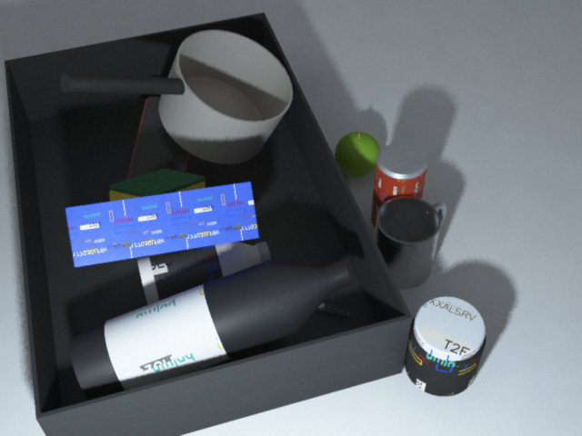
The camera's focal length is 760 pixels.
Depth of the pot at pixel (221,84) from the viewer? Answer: 116.0 cm
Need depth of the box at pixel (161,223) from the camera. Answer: 85.8 cm
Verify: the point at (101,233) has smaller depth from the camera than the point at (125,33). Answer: yes
